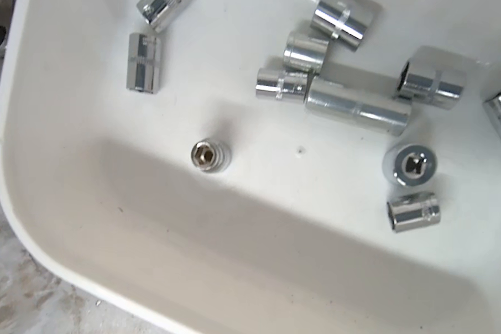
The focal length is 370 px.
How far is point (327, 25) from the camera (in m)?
0.17
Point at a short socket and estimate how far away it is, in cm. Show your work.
Pixel: (342, 19)
Endpoints: (318, 1), (367, 30)
Size in pixels = √((367 - 318)² + (30 - 1)²) = 57 px
Physical size ≈ 2.6 cm
Depth = focal length × physical size / size in pixels = 370 × 2.6 / 57 = 16.9 cm
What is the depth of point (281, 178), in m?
0.20
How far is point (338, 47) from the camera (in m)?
0.18
